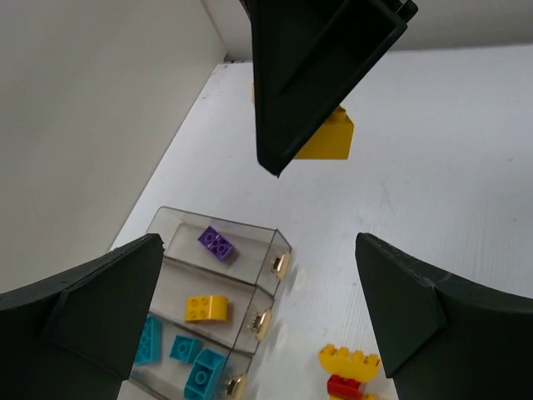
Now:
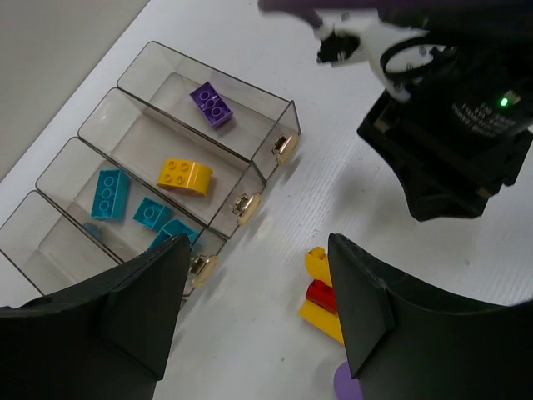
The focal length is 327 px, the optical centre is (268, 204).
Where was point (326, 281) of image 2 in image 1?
[341, 373]
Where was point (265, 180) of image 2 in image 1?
[272, 295]
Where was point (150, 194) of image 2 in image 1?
[180, 332]
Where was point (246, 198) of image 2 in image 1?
[259, 316]
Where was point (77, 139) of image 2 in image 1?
hidden
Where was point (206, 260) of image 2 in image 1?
[238, 379]
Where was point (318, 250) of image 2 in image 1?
[328, 347]
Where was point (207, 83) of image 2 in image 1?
[209, 227]
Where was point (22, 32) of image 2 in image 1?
[65, 226]
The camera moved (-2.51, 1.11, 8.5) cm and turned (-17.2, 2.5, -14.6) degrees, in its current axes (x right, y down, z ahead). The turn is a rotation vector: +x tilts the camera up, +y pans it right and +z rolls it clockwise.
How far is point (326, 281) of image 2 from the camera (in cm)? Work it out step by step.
Match in image 1: (341, 373)
Lens distortion: small
Without the rotation = (341, 373) rotated by (17.2, -2.5, 14.6) degrees = (291, 272)
Parallax in x = 291 - 326 = -35 px
Pixels from centre = 291 - 268 = 23 px
Depth = (focal length * move right - pixels from centre * move ahead) / parallax = (327 * (-2.51) - 23 * 8.5) / (-35) = (-820.77 - 195.5) / (-35) = -1016.27 / (-35) = 29.0 cm
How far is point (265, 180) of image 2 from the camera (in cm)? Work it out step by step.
Match in image 1: (272, 295)
Lens distortion: small
Without the rotation = (272, 295) rotated by (17.2, -2.5, 14.6) degrees = (248, 192)
Parallax in x = 248 - 265 = -17 px
Pixels from centre = 248 - 268 = -20 px
Depth = (focal length * move right - pixels from centre * move ahead) / parallax = (327 * (-2.51) - (-20) * 8.5) / (-17) = (-820.77 - (-170)) / (-17) = -650.77 / (-17) = 38.3 cm
